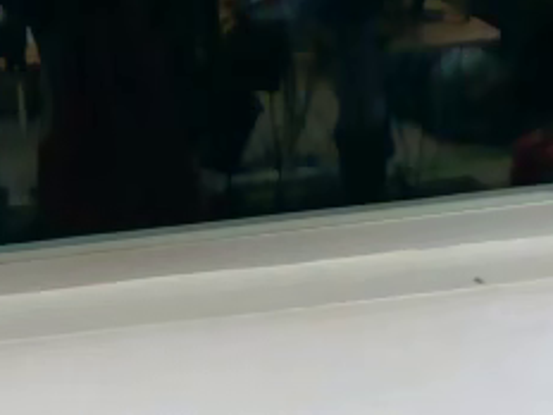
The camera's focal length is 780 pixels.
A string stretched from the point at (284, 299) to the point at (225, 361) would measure 49 millimetres.
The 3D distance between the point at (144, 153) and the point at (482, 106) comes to 200 millimetres.
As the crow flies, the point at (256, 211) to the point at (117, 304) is 113 millimetres.
